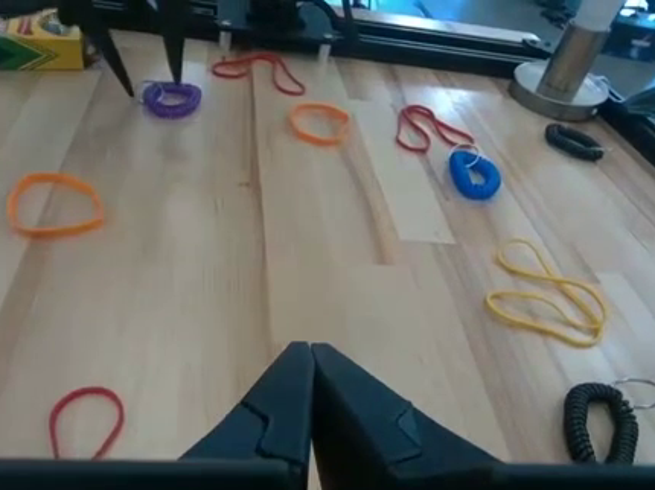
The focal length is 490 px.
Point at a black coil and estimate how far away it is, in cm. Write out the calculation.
Location: (564, 137)
Edge pixels: (546, 128), (601, 156)
Apparent size = √((601 - 546)² + (156 - 128)²) = 62 px
Actual size ≈ 5.6 cm
Distance from the camera = focal length · actual size / apparent size = 490 · 5.6 / 62 = 44.3 cm
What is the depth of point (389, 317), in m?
0.28
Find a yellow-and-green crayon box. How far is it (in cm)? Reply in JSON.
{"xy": [25, 43], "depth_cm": 41.3}
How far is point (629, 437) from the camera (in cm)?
23.6
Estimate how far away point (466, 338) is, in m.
0.28
